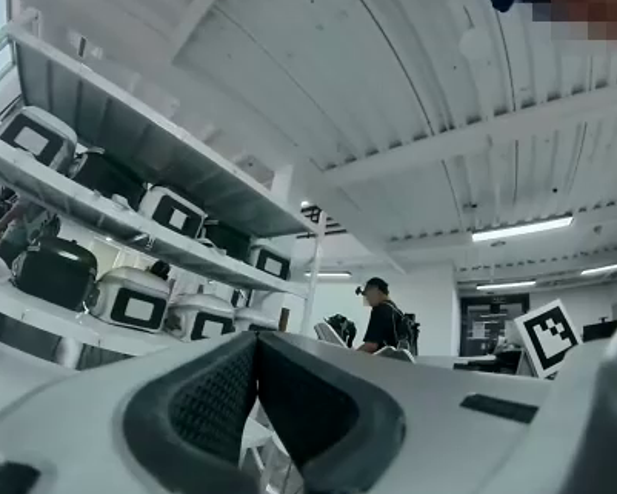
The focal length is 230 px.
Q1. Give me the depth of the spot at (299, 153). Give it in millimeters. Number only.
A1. 2301

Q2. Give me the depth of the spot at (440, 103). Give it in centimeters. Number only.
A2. 156.6

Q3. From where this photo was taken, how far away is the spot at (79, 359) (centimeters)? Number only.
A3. 158.2

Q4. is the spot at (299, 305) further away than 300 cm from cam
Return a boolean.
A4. True

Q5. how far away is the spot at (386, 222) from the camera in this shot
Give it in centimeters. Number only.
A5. 347.1

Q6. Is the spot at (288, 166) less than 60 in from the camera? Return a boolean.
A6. False

